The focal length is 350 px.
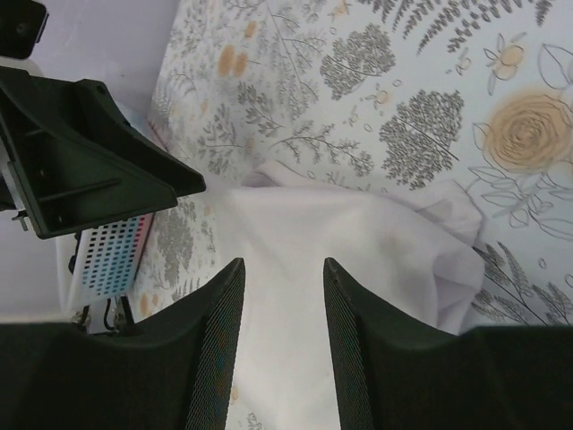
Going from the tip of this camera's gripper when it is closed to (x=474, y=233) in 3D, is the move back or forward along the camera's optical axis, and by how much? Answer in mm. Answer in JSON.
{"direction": "forward", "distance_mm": 40}

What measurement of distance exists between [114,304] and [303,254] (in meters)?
0.589

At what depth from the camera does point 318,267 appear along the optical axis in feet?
0.709

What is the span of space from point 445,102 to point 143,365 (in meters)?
0.217

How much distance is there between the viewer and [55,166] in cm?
21.3

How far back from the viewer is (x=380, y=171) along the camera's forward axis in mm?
240

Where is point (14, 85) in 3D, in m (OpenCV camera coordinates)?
(-0.153, -0.075, 0.195)

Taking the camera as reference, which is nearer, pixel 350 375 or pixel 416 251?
pixel 350 375

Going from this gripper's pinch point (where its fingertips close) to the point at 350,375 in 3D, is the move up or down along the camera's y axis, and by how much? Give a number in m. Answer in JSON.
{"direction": "down", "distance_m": 0.019}

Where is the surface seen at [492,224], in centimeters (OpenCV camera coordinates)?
(10.8, 0.3, 18.3)

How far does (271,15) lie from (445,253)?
1.030ft

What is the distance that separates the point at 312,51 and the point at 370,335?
0.291 m

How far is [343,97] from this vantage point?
27.4 cm

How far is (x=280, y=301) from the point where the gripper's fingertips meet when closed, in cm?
9.6

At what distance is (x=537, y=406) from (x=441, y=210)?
0.190 m

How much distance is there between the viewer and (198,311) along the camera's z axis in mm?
87

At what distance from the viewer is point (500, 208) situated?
18.0cm

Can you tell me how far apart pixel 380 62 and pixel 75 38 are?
55.8cm

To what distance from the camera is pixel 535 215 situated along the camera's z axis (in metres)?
0.168

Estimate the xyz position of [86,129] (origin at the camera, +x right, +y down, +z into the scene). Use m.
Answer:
(-0.146, -0.065, 0.254)

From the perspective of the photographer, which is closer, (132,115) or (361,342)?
(361,342)

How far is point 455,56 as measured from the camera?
0.206m

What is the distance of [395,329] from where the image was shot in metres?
0.075

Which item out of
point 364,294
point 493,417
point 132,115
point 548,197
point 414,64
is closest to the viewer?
point 493,417

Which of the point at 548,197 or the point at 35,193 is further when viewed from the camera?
the point at 35,193

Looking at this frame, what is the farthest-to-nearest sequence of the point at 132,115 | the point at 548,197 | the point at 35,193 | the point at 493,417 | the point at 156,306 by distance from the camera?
1. the point at 132,115
2. the point at 156,306
3. the point at 35,193
4. the point at 548,197
5. the point at 493,417

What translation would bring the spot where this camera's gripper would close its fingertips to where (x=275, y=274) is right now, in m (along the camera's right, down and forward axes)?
(-0.007, 0.020, 0.099)
